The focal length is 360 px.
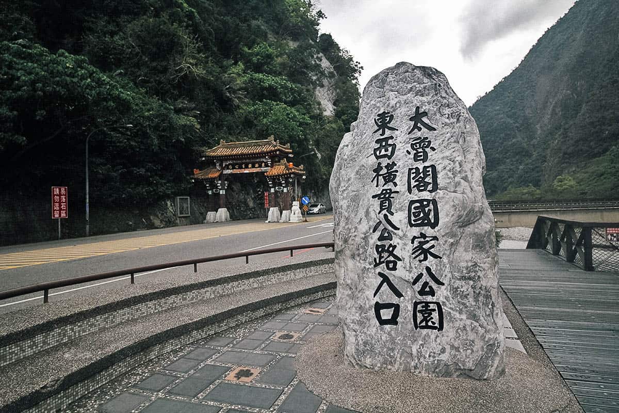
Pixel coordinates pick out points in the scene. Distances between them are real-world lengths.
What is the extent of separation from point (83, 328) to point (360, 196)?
9.12ft

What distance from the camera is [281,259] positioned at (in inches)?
238

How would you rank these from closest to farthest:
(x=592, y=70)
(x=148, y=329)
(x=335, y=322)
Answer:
(x=148, y=329) < (x=335, y=322) < (x=592, y=70)

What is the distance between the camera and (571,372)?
2742 millimetres

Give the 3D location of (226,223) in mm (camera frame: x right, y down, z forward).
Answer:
(-4858, 1008, 20766)

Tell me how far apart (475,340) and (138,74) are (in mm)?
21958

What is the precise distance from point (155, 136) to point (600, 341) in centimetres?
1826

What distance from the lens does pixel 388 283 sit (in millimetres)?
2871

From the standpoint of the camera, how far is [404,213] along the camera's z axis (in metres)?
2.91

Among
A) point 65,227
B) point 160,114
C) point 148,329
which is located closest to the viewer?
point 148,329

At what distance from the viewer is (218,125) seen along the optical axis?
25.0 m

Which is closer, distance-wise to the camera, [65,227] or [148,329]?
[148,329]

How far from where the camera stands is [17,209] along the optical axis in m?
12.6

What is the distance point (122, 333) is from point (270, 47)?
35.0m

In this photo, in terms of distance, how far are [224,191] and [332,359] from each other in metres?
20.1

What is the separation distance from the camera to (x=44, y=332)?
2.94 meters

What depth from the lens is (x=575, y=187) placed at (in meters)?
38.9

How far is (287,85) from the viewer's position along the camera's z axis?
31.0 meters

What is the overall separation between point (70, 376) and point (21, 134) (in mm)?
13477

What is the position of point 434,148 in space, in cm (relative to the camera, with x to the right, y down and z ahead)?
(103, -48, 295)

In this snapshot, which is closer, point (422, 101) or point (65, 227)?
point (422, 101)

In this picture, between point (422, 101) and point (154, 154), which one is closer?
point (422, 101)

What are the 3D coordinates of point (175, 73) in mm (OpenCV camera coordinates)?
(-7935, -7873, 21109)
